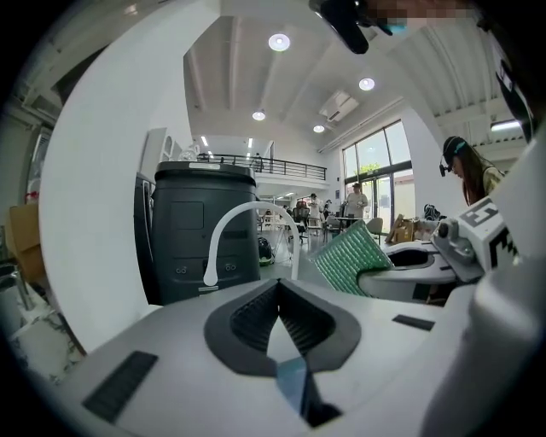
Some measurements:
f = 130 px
i need the depth for the dark bin at (200, 223)
Answer in m. Return JSON.
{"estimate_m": 0.537}
i need the depth for pixel (352, 124)
Answer in m. Return JSON.
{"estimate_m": 4.259}
i need the depth for the scrubber at (351, 256)
Answer in m. Return JSON.
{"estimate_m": 0.130}
